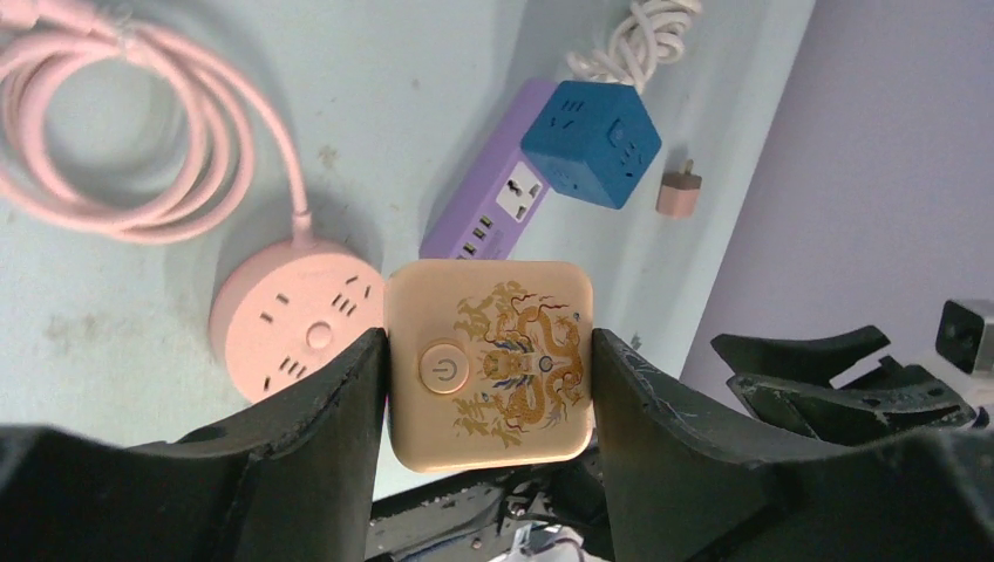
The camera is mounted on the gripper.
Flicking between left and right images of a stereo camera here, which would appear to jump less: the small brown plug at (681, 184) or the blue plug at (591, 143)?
The small brown plug.

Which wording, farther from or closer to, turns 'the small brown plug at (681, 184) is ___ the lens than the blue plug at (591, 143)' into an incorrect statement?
Closer to.

